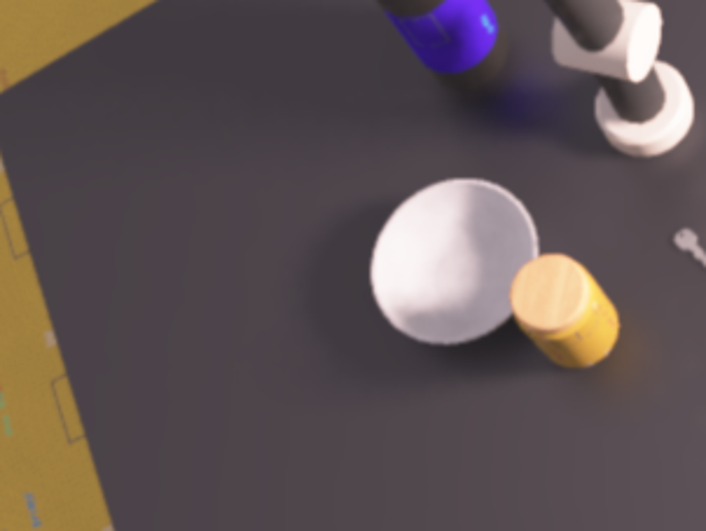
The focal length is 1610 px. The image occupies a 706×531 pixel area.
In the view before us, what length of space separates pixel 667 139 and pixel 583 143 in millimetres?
92

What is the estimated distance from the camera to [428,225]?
1.60m

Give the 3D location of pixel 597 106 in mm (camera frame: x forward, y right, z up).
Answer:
(1554, 237, 154)

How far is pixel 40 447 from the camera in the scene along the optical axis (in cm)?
277.8

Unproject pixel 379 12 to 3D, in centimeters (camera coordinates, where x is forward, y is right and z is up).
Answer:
(173.2, 2.9, 27.2)

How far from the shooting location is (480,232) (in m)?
1.59

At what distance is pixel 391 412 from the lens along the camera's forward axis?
5.118 feet

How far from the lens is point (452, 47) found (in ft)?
5.18

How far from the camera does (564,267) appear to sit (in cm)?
142.2

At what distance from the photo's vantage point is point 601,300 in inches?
56.95

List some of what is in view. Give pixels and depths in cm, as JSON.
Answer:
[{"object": "bowl", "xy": [452, 260], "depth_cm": 158.8}, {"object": "jar", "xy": [564, 309], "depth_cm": 140.8}]

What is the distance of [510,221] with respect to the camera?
1559mm

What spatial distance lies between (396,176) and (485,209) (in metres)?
0.12

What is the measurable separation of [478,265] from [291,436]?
0.25 m

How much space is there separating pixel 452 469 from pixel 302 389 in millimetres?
183
